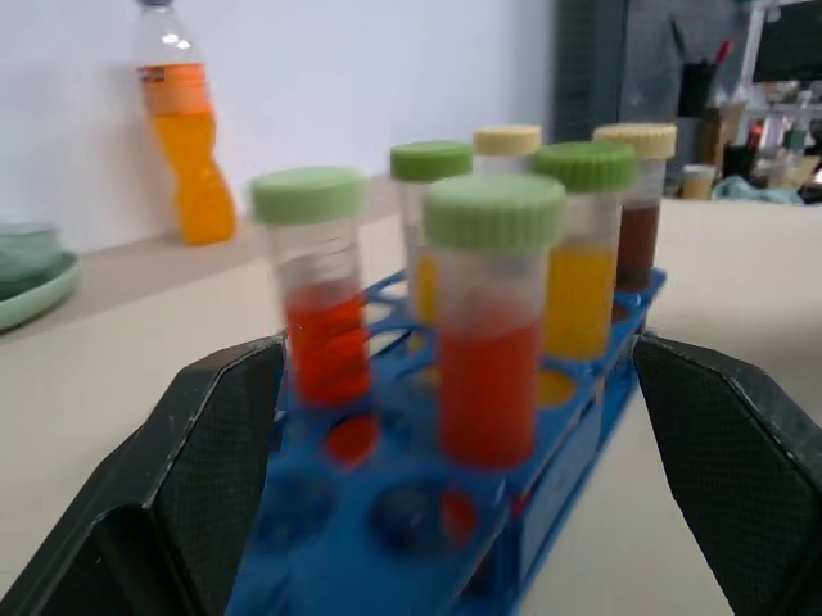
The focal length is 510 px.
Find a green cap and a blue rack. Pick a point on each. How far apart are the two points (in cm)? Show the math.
Green cap: at (506, 211), depth ≈ 11.5 cm
Blue rack: at (343, 542), depth ≈ 12.1 cm
Gap across the image ≈ 8.7 cm
Depth gap = 12.1 - 11.5 = 0.6 cm
Distance = √(gap across the image² + depth gap²) = √(8.7² + 0.6²) = 8.7 cm
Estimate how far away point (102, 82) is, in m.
0.51
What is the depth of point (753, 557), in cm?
6.6
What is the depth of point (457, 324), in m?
0.13
